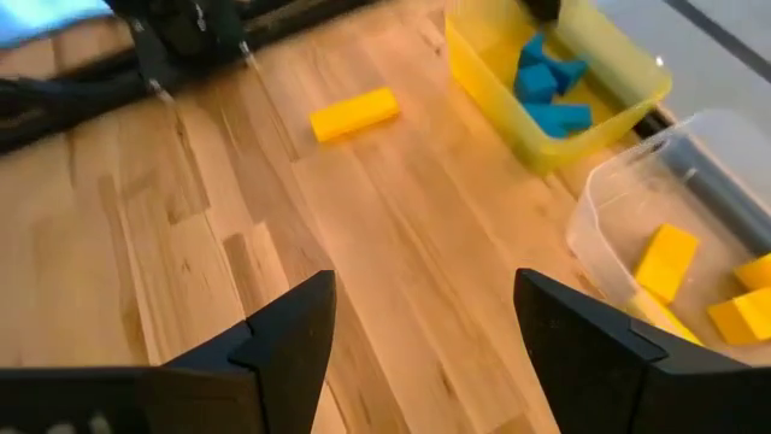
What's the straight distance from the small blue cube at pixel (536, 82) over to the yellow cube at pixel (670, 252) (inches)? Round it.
I'd say 8 in.

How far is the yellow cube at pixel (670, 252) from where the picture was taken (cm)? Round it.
About 31 cm.

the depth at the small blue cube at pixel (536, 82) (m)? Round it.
Roughly 0.39 m.

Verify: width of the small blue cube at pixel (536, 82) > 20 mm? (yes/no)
Yes.

